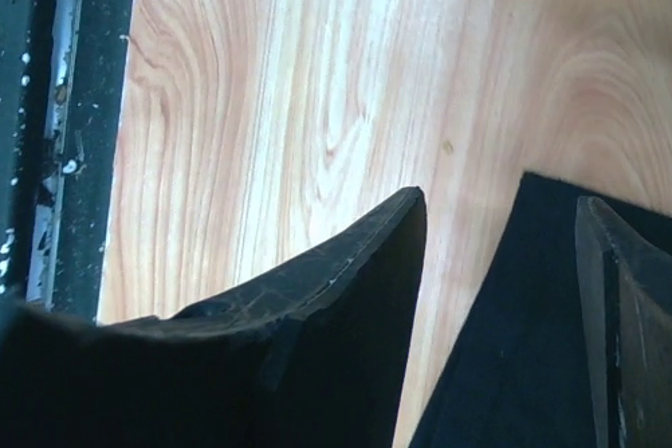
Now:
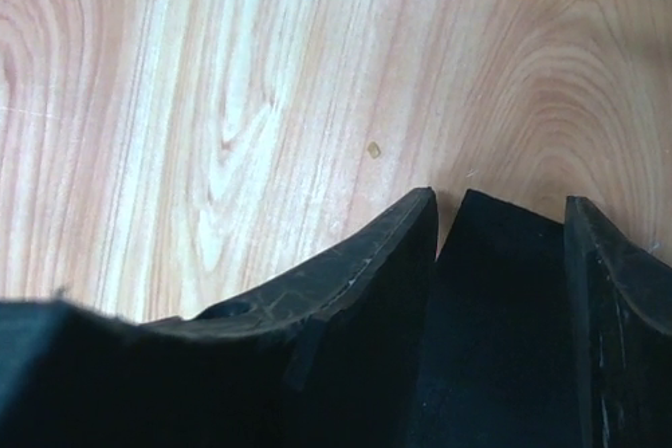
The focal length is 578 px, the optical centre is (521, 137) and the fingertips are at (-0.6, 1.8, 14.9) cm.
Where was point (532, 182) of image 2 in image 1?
[577, 162]
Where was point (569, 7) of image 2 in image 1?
[596, 19]
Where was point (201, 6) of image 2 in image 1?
[306, 44]
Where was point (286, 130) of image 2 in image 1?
[376, 137]
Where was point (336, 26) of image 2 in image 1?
[411, 50]
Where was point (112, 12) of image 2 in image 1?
[239, 55]
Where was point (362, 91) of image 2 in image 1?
[435, 101]
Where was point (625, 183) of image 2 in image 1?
[654, 158]
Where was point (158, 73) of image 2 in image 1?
[275, 99]
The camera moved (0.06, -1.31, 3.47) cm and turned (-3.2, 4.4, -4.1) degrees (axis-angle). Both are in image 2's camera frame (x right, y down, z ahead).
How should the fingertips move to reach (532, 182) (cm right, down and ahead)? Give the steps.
In image 1: (577, 162)
Lens distortion: small
Corrected for the turn = (577, 162) rotated by (3.2, -4.4, 4.1) degrees = (532, 132)
Shift in y = 132 - 182 = -50 px
Pixels from centre = 132 - 137 = -5 px
Depth = (focal length · move down - pixels from centre · move ahead) / shift = (578 · (-1.31) - (-5) · 3.47) / (-50) = (-757.18 - (-17.35)) / (-50) = -739.83 / (-50) = 14.8 cm
Right of the camera = (x - centre x) · depth / focal length = (532 - 521) · 14.8 / 578 = 0.3 cm
Down from the camera = (y - centre y) · depth / focal length = (182 - 137) · 14.8 / 578 = 1.2 cm
Offset = (right, down, depth) - fingertips = (0.3, 1.2, 14.8) - (-0.6, 1.8, 14.9) = (0.9, -0.6, -0.1) cm
Would closing now pinch that exact spot? yes
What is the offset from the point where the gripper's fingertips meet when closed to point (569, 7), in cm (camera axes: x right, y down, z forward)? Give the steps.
In image 1: (596, 19)
Lens distortion: small
Corrected for the turn = (596, 19) rotated by (3.2, -4.4, 4.1) degrees = (561, -10)
Shift in y = -10 - 7 = -17 px
Pixels from centre = -10 - 137 = -147 px
Depth = (focal length · move down - pixels from centre · move ahead) / shift = (578 · (-1.31) - (-147) · 3.47) / (-17) = (-757.18 - (-510.09)) / (-17) = -247.09 / (-17) = 14.5 cm
Right of the camera = (x - centre x) · depth / focal length = (569 - 521) · 14.5 / 578 = 1.2 cm
Down from the camera = (y - centre y) · depth / focal length = (7 - 137) · 14.5 / 578 = -3.3 cm
Offset = (right, down, depth) - fingertips = (1.2, -3.3, 14.5) - (-0.6, 1.8, 14.9) = (1.8, -5.1, -0.4) cm
Would closing now pinch that exact spot? no
